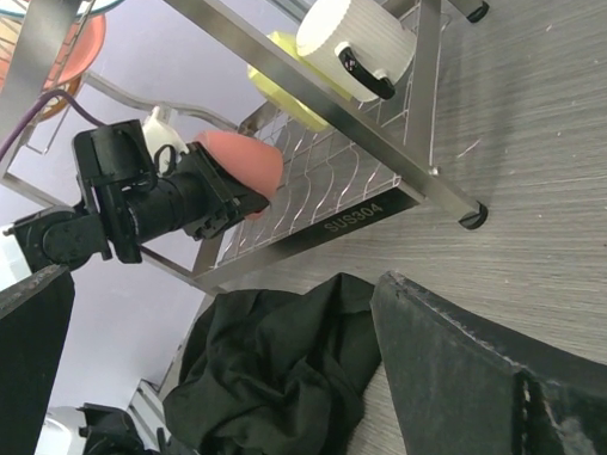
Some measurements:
> When the black cloth located at (280,362) is moved to the ribbed white mug, is the motion up or down in the image?
up
> On which side of the ribbed white mug do the gripper's jaws appear in the photo, left or right?
left
> The black cloth located at (280,362) to the right of the gripper? (yes/no)
Yes.
